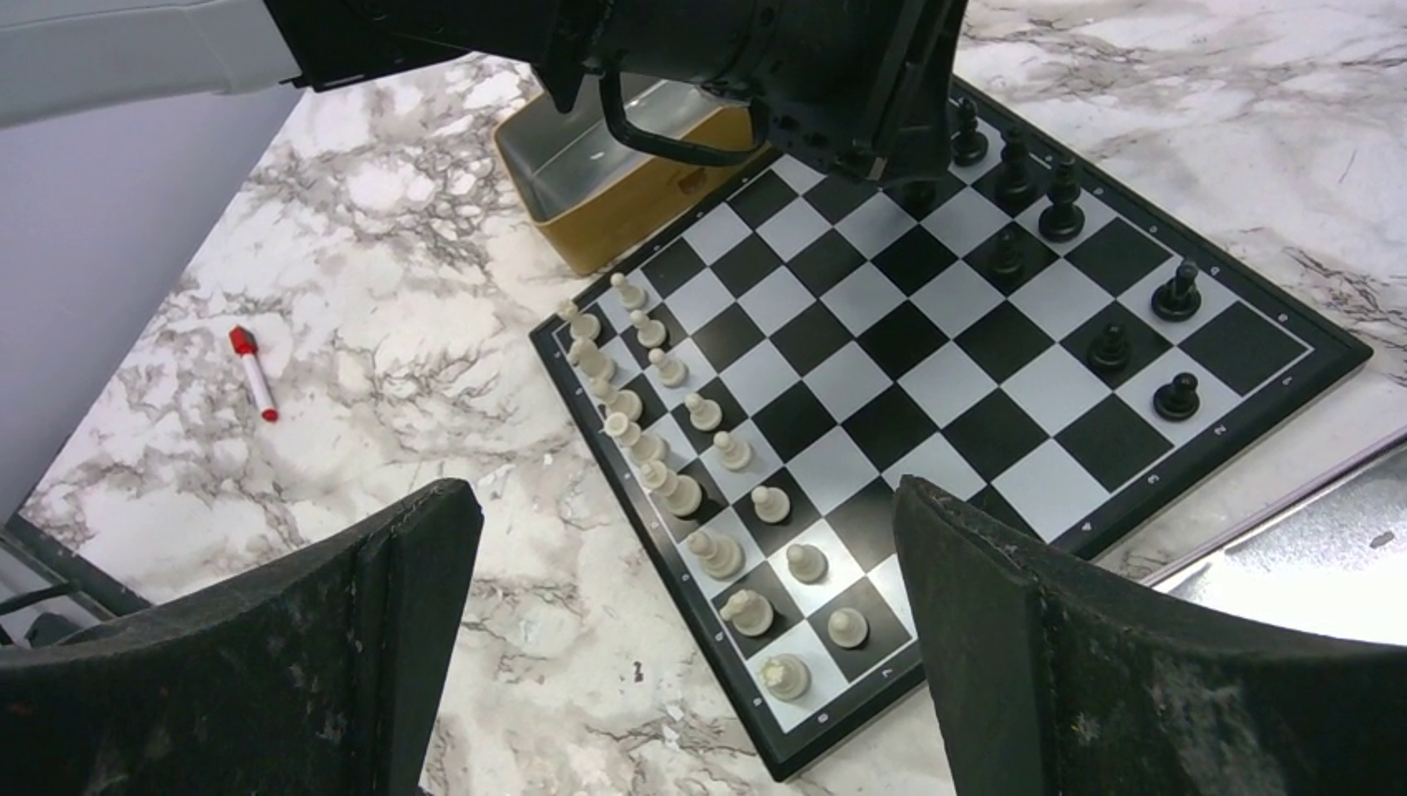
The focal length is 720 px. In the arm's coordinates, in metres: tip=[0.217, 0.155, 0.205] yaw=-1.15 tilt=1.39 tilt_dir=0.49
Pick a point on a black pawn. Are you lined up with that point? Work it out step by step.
Black pawn: pixel (1062, 216)
Spot straight below the gripper: (850, 640)
Offset right in the picture: about 0.119 m
Offset up in the picture: about 0.176 m
Picture right, in the arm's axes = (cos(yaw), sin(yaw)) = (cos(-1.15), sin(-1.15)) = (0.408, -0.913)
Picture up, in the arm's axes = (-sin(yaw), cos(yaw)) = (0.913, 0.408)
Move = offset right * picture right + offset up * picture up = 0.119 * (0.408, -0.913) + 0.176 * (0.913, 0.408) = (0.209, -0.037) m
Target = tip + move = (0.217, 0.155) + (0.209, -0.037) = (0.426, 0.118) m
Distance to move = sqrt(0.209^2 + (-0.037)^2) = 0.212 m
Lined up (within 0.02 m)? 0.212 >= 0.02, so no
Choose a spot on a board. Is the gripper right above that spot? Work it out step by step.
Board: pixel (886, 364)
Spot straight below the gripper: (850, 640)
Offset right in the picture: about 0.030 m
Offset up in the picture: about 0.123 m
Picture right, in the arm's axes = (cos(yaw), sin(yaw)) = (cos(-1.15), sin(-1.15)) = (0.408, -0.913)
Picture up, in the arm's axes = (-sin(yaw), cos(yaw)) = (0.913, 0.408)
Move = offset right * picture right + offset up * picture up = 0.030 * (0.408, -0.913) + 0.123 * (0.913, 0.408) = (0.125, 0.023) m
Target = tip + move = (0.217, 0.155) + (0.125, 0.023) = (0.342, 0.178) m
Distance to move = sqrt(0.125^2 + 0.023^2) = 0.127 m
Lined up (within 0.02 m)? 0.127 >= 0.02, so no
